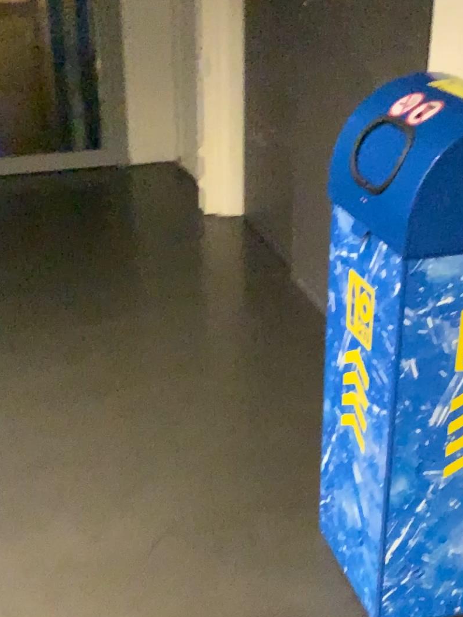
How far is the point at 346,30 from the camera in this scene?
9.55 feet

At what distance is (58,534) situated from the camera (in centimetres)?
230

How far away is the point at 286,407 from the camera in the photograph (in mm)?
2867

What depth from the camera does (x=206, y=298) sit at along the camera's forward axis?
368cm

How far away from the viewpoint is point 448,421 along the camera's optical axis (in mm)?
1798

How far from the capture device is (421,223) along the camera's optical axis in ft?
5.35

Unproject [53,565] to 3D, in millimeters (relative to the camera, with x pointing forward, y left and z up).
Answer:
(2190, 428, -619)

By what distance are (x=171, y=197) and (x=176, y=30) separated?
83 cm

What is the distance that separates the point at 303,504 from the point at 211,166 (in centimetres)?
239

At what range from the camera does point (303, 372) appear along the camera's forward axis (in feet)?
10.0

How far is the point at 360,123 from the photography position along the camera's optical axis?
1820 mm

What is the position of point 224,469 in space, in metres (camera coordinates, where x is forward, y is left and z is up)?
(2.57, 0.02, -0.45)

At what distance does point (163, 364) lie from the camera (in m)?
3.16

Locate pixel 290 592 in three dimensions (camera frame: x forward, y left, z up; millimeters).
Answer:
(2105, -135, -648)
